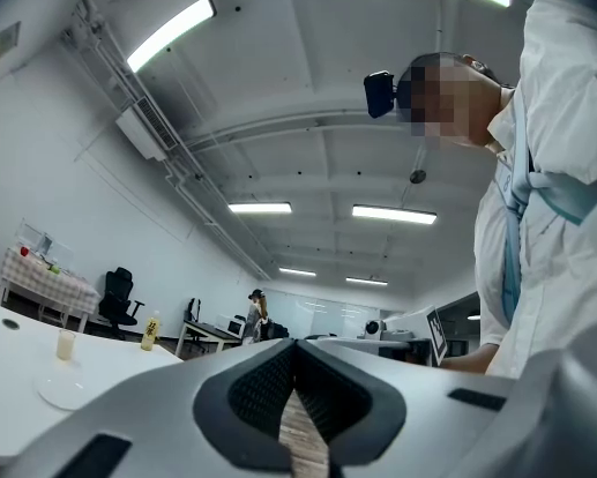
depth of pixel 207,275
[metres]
4.11 metres
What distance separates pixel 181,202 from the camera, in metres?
3.28 metres
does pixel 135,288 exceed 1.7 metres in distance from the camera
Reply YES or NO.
YES
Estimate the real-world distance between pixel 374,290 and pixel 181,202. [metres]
6.11 metres
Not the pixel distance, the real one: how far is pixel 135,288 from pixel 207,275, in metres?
1.87 metres
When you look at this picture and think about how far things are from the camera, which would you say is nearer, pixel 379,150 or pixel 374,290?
Pixel 379,150
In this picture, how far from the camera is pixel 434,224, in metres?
3.24 metres
